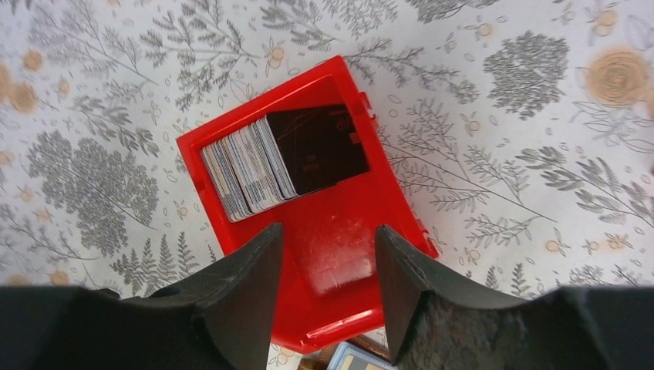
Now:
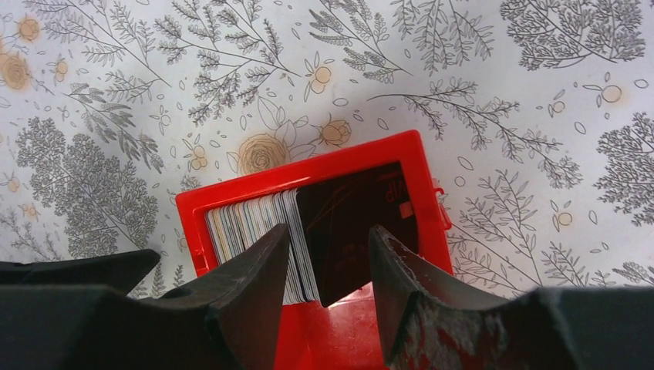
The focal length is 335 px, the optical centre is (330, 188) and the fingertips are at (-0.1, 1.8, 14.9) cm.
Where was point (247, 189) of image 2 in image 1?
[229, 122]
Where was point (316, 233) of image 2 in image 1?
[284, 145]
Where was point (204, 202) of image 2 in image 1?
[198, 138]
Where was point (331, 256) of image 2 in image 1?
[297, 160]
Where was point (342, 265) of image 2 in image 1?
[308, 168]
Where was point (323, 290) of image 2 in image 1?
[296, 186]
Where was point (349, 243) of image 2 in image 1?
[311, 154]
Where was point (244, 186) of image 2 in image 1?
[227, 120]
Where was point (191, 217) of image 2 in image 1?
[189, 152]
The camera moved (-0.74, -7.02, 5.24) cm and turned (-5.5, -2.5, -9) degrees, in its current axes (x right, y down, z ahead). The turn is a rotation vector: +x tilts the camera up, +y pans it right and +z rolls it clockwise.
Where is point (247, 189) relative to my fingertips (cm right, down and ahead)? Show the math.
In image 1: (229, 122)
Lens distortion: small
Corrected for the turn = (229, 122) rotated by (5.5, 2.5, 9) degrees = (257, 75)
Shift in y = 75 - 189 = -114 px
Pixels from centre = 75 - 188 = -113 px
Depth = (focal length * move down - pixels from centre * move ahead) / shift = (335 * (-7.02) - (-113) * 5.24) / (-114) = (-2351.7 - (-592.12)) / (-114) = -1759.58 / (-114) = 15.4 cm
Right of the camera = (x - centre x) * depth / focal length = (247 - 330) * 15.4 / 335 = -3.8 cm
Down from the camera = (y - centre y) * depth / focal length = (189 - 188) * 15.4 / 335 = 0.0 cm
From the fingertips = (right, down, depth) - fingertips = (-3.8, 0.0, 15.4) - (-0.1, 1.8, 14.9) = (-3.7, -1.8, 0.5) cm
If I closed now, would that point be between the fingertips? no
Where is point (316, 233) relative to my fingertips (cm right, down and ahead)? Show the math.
In image 1: (284, 145)
Lens distortion: small
Corrected for the turn = (284, 145) rotated by (5.5, 2.5, 9) degrees = (308, 107)
Shift in y = 107 - 233 = -126 px
Pixels from centre = 107 - 188 = -81 px
Depth = (focal length * move down - pixels from centre * move ahead) / shift = (335 * (-7.02) - (-81) * 5.24) / (-126) = (-2351.7 - (-424.44)) / (-126) = -1927.26 / (-126) = 15.3 cm
Right of the camera = (x - centre x) * depth / focal length = (316 - 330) * 15.3 / 335 = -0.6 cm
Down from the camera = (y - centre y) * depth / focal length = (233 - 188) * 15.3 / 335 = 2.1 cm
From the fingertips = (right, down, depth) - fingertips = (-0.6, 2.1, 15.3) - (-0.1, 1.8, 14.9) = (-0.5, 0.3, 0.4) cm
If I closed now, would that point be between the fingertips? yes
